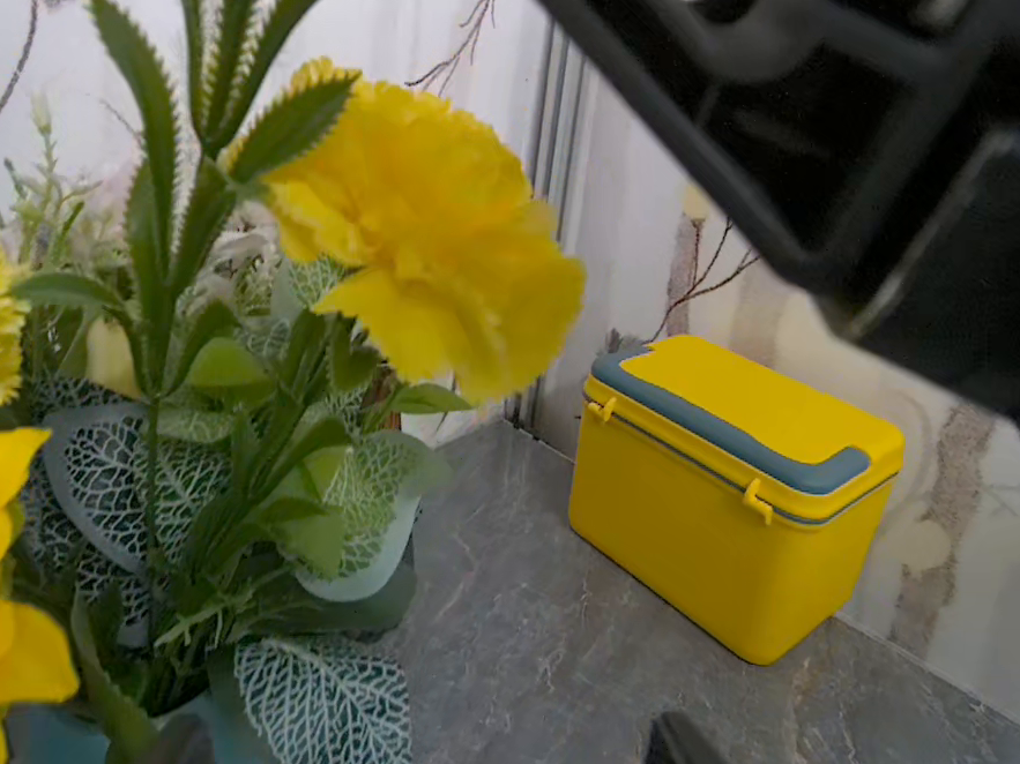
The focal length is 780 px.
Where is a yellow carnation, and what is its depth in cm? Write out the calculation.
Location: (411, 244)
Endpoints: (322, 141), (550, 363)
Size in the image = √((550 - 322)² + (363 - 141)²) = 318 px
Actual size ≈ 5.6 cm
Distance = focal length × actual size / size in the image = 780 × 5.6 / 318 = 13.7 cm
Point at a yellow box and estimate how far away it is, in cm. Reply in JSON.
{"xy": [735, 474], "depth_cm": 55.1}
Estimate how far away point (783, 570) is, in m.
0.543
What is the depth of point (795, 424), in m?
0.590
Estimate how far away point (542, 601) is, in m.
0.612
